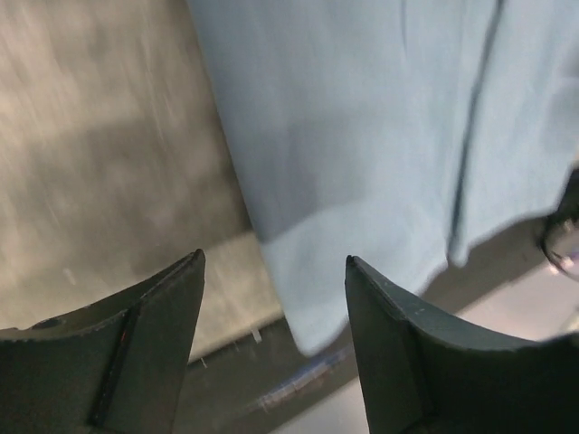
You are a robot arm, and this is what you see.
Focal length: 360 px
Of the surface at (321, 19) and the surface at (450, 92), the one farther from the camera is the surface at (450, 92).
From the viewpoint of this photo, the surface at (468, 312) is 362 mm away.
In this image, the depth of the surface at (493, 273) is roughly 344 mm.
